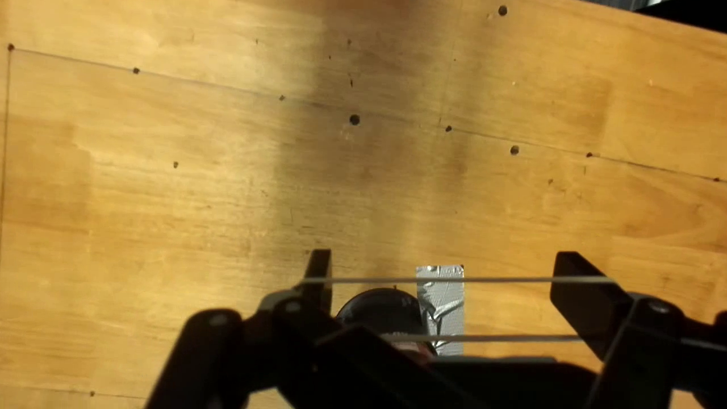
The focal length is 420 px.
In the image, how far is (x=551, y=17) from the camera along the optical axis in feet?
1.291

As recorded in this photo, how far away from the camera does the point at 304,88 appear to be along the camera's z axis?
1.240ft

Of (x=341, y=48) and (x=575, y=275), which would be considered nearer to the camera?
(x=575, y=275)

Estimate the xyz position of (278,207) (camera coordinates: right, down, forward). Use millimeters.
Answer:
(-81, 0, 388)

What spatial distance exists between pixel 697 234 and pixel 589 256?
119 mm

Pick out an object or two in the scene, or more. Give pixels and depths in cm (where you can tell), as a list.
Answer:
- rubber band (488, 280)
- dark linkage (363, 364): 8.5 cm

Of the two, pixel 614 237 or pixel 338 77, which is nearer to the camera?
pixel 338 77

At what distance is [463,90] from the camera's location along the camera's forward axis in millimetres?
393

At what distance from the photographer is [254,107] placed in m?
0.375

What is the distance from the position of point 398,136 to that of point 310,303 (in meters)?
0.295

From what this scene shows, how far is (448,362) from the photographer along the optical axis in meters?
0.100

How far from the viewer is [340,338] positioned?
0.094 metres

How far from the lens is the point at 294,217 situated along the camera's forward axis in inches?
15.36

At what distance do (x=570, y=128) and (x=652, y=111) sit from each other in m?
0.087

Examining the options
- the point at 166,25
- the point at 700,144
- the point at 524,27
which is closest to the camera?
the point at 166,25

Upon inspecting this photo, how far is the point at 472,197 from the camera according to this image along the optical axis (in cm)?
40.7

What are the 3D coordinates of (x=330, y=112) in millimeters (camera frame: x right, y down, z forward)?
(-33, -87, 383)

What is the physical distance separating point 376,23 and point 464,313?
291 millimetres
